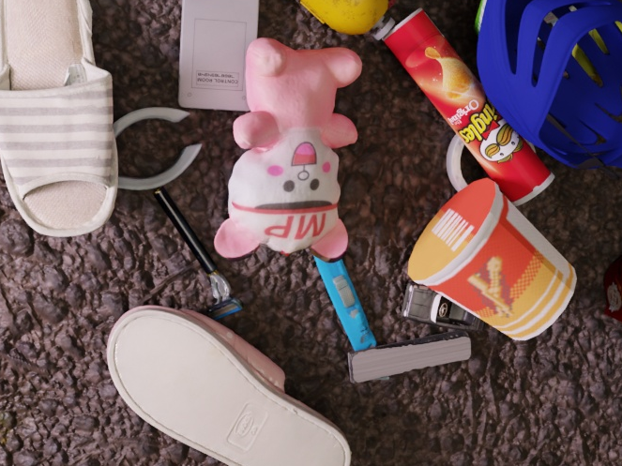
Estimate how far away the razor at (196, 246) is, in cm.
85.0
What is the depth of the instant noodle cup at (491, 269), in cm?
85.0
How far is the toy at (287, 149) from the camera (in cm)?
82.6
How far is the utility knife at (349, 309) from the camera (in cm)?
88.5
